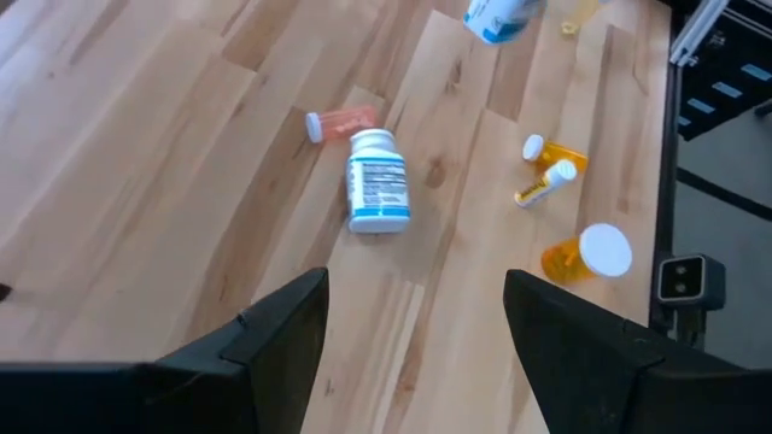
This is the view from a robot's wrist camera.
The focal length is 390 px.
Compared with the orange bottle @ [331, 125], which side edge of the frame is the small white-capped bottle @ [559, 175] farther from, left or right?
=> left
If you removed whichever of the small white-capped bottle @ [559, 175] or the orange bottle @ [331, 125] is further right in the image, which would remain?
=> the orange bottle
